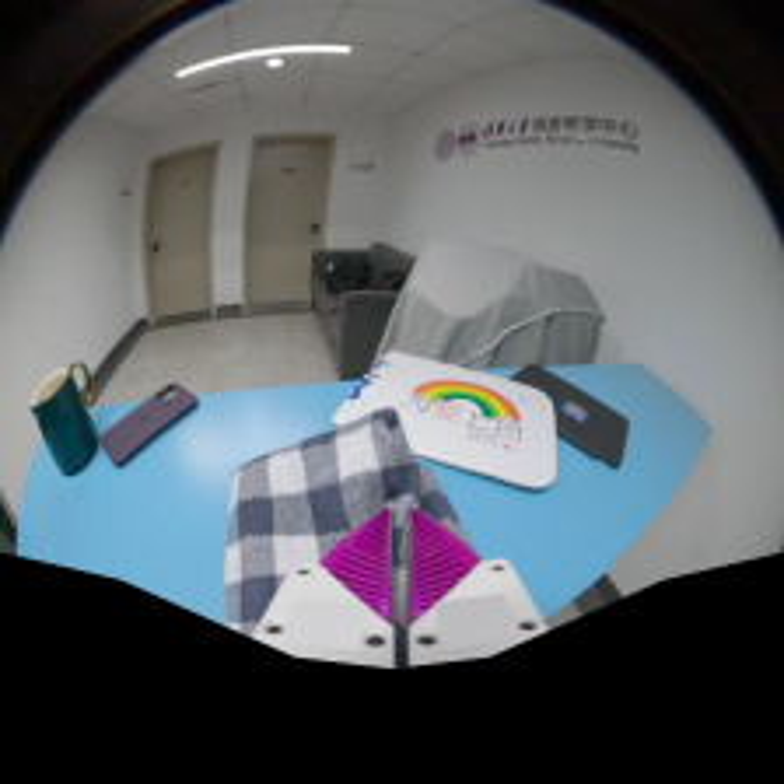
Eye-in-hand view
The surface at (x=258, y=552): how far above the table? ~0.8 in.
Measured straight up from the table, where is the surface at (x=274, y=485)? ~1.3 in.
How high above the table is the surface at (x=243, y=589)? ~0.7 in.
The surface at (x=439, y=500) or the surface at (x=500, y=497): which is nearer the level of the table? The surface at (x=500, y=497).
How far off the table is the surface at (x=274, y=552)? ~0.9 in.
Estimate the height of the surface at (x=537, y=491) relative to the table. ~0.0 in.
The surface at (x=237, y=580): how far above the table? ~0.6 in.
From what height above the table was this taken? ~10.0 in.
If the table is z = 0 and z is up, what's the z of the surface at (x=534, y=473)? ~0.6 in.
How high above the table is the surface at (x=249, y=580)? ~0.8 in.
